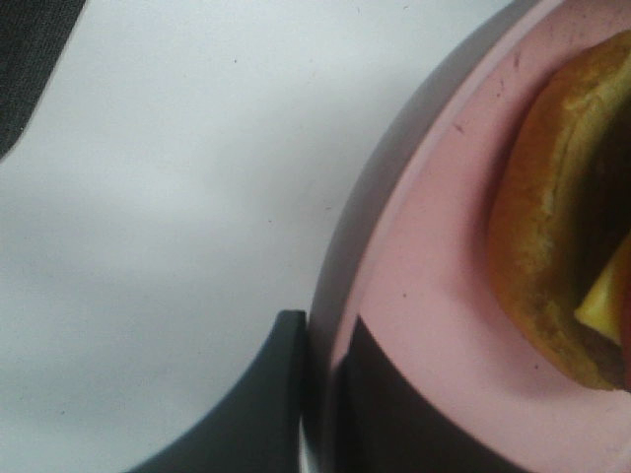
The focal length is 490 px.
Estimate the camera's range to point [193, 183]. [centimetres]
21.7 centimetres

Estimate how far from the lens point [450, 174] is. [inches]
4.4 inches

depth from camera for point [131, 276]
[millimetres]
216 millimetres

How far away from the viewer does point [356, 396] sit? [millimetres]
79 millimetres

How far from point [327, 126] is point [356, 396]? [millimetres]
173 millimetres

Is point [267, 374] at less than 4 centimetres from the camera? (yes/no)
no

